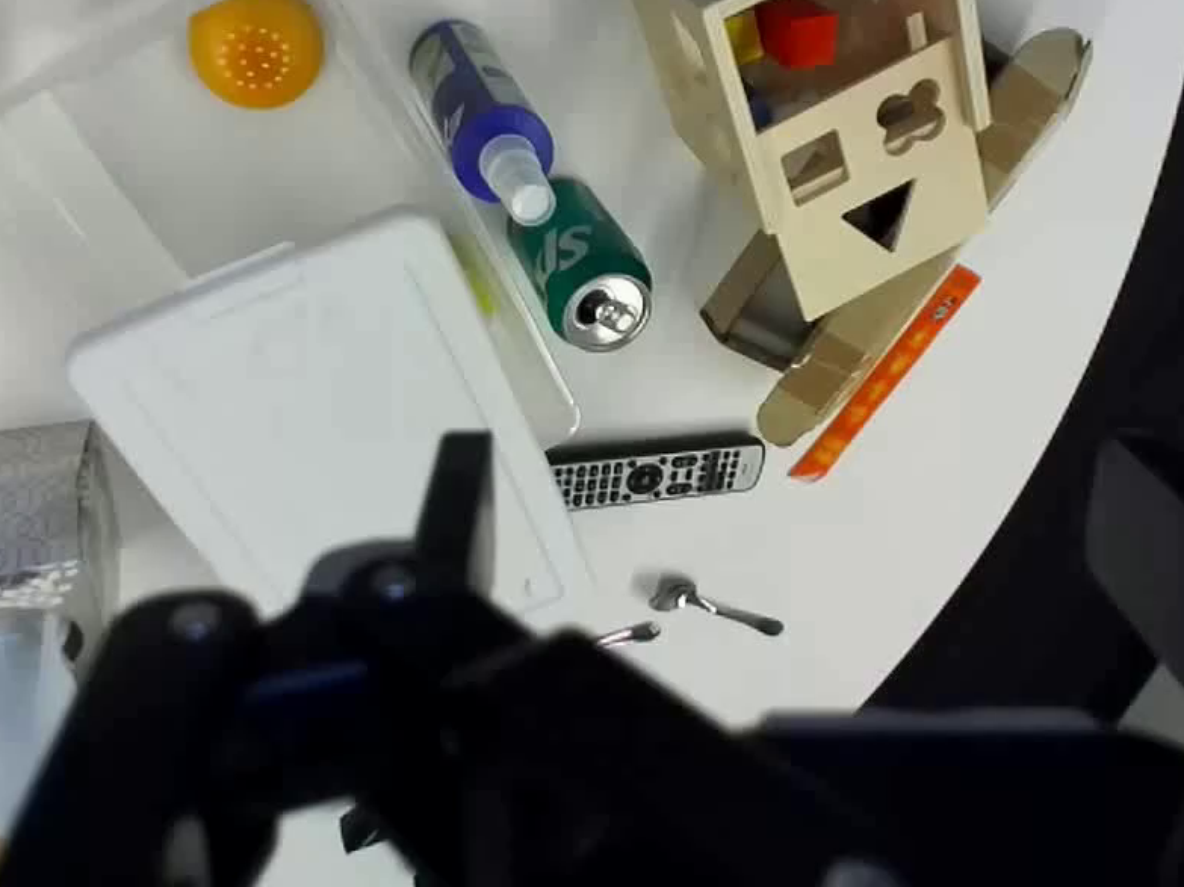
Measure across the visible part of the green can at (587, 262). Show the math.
Physical size ~ 6.1 cm
Endpoints: (537, 290), (629, 239)
Size in the image = sqrt((629 - 537)**2 + (290 - 239)**2) = 105 px
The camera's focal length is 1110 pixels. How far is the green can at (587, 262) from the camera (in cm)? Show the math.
Distance = focal length * physical size / size in the image = 1110 * 6.1 / 105 = 64.5 cm
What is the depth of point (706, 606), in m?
0.986
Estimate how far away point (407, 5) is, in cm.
62.5
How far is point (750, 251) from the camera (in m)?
0.784
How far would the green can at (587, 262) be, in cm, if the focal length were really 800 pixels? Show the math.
Distance = focal length * physical size / size in the image = 800 * 6.1 / 105 = 46.5 cm
